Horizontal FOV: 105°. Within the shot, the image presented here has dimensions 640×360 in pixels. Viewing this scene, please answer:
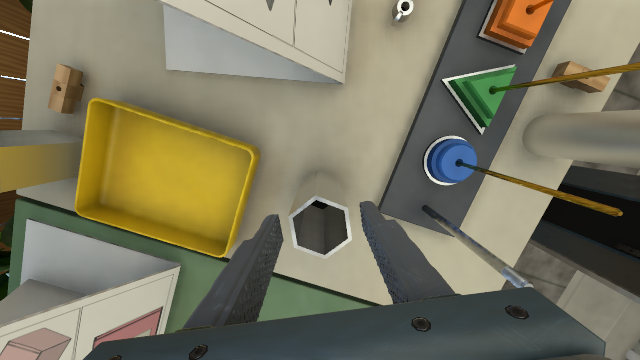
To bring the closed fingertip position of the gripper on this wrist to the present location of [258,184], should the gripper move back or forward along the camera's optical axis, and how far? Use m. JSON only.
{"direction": "forward", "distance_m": 0.091}

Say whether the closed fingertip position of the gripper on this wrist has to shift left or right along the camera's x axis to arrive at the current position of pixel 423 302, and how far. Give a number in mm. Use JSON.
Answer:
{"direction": "right", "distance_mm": 29}

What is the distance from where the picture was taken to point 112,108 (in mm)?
270

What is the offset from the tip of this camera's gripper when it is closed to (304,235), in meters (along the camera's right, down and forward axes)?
(-0.014, 0.014, 0.010)

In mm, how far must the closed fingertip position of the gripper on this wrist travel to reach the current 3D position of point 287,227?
114

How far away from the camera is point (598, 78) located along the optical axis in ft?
0.833

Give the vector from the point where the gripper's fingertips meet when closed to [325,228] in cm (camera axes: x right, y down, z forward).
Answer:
(0.5, 1.3, 3.9)

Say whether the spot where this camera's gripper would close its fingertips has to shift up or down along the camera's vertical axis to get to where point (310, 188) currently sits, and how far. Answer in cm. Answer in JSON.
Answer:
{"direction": "up", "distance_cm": 2.7}

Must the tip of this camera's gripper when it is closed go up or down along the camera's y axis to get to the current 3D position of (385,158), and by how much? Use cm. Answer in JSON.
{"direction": "up", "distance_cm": 6.0}

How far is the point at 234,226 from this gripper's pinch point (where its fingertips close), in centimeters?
11.6

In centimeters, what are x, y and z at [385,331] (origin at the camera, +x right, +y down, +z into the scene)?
(1.7, 3.8, 6.3)

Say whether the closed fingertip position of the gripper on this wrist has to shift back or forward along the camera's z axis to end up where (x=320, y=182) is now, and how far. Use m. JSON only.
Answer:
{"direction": "forward", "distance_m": 0.030}

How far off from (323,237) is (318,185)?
0.048m

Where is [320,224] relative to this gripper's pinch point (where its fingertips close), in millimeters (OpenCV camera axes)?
(0, 11, 49)

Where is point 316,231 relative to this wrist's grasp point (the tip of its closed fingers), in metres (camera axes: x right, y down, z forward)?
(-0.004, 0.014, 0.028)

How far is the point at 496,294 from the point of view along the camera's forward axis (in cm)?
6.9

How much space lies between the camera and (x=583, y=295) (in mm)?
1261

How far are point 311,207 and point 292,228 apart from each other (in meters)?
0.104

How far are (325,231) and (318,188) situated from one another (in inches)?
2.00

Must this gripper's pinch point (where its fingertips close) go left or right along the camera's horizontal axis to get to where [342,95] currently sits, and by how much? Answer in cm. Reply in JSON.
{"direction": "right", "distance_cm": 2.4}
